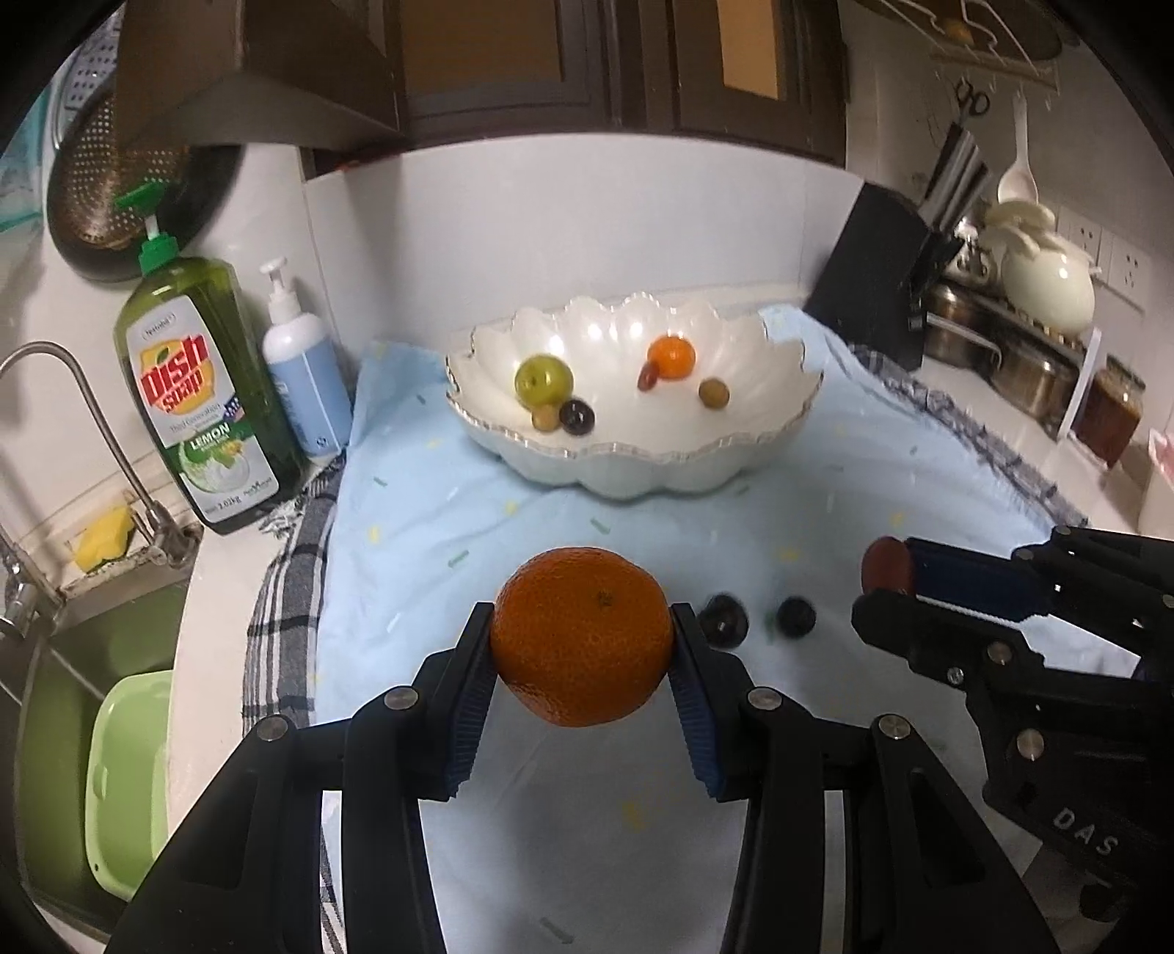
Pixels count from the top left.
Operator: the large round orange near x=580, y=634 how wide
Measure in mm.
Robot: 42 millimetres
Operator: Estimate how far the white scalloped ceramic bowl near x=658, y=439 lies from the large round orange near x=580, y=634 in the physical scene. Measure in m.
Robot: 0.265 metres
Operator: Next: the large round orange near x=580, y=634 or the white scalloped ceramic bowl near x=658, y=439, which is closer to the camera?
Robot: The large round orange
